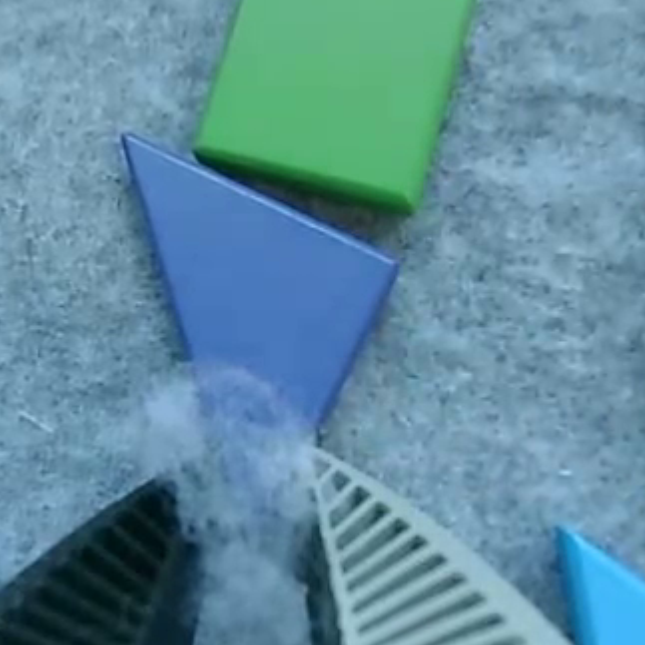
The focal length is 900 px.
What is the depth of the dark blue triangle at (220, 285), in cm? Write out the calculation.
Real size ≈ 2.5 cm
Edge pixels: (187, 352), (265, 197)
Size in pixels = √((265 − 187)² + (352 − 197)²) = 174 px
Depth = focal length × real size / size in pixels = 900 × 2.5 / 174 = 12.9 cm
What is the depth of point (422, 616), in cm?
9.0
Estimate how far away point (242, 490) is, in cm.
11.6
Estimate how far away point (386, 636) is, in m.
0.088
